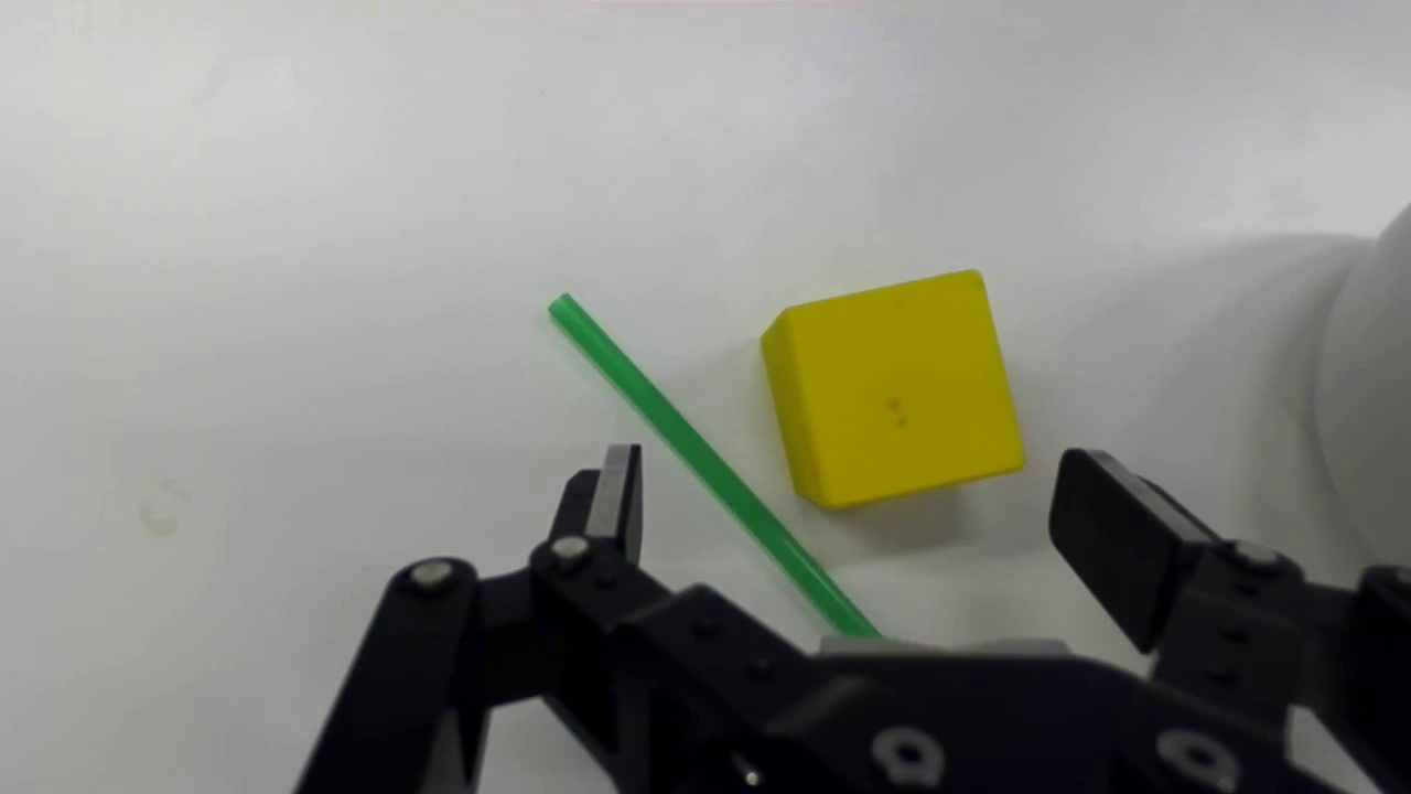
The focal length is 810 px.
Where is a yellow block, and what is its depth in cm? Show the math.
Position in the image: (903, 392)
Opposite edges: (869, 291), (912, 493)
Apparent size = √((912 − 869)² + (493 − 291)²) = 207 px
Real size ≈ 5.0 cm
Distance = focal length × real size ÷ apparent size = 810 × 5.0 ÷ 207 = 19.6 cm
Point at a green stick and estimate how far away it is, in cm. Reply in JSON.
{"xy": [718, 475], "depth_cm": 24.1}
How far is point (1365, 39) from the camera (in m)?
0.25
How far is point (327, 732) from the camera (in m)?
0.08
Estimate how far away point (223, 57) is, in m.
0.24
